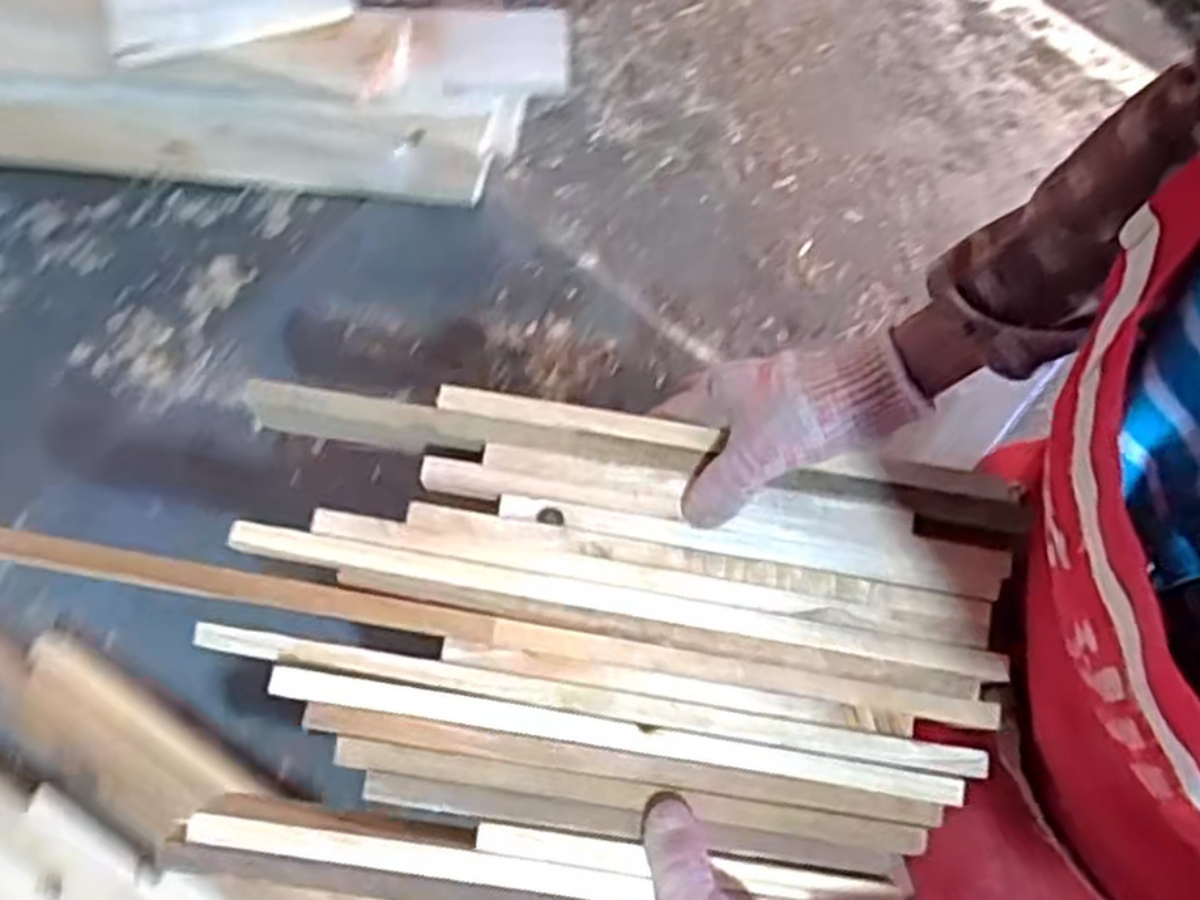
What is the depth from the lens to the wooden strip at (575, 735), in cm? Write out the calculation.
Edge pixels: (270, 678), (963, 796)
Physical size across the line of sight ~ 36.7 cm
Size in pixels = sqrt((963 - 270)**2 + (796 - 678)**2) = 703 px
Focal length ~ 950 px
Distance from the camera = focal length * physical size / size in pixels = 950 * 36.7 / 703 = 49.6 cm
